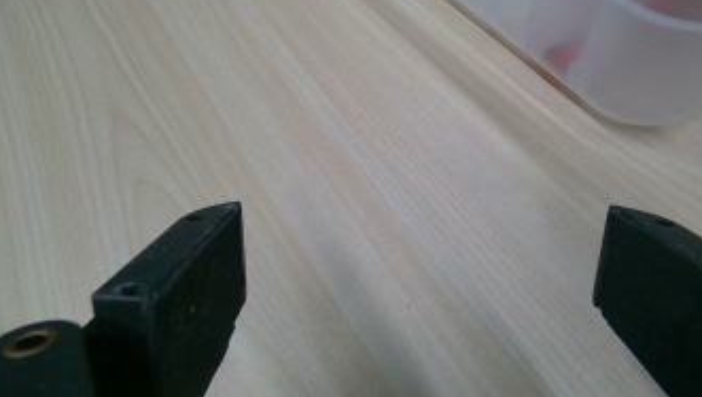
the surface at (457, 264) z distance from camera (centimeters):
14.3
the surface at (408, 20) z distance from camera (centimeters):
20.9
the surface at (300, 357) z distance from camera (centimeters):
13.5
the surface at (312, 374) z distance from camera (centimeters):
13.2
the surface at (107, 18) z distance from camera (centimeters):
24.2
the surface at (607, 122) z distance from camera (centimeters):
16.4
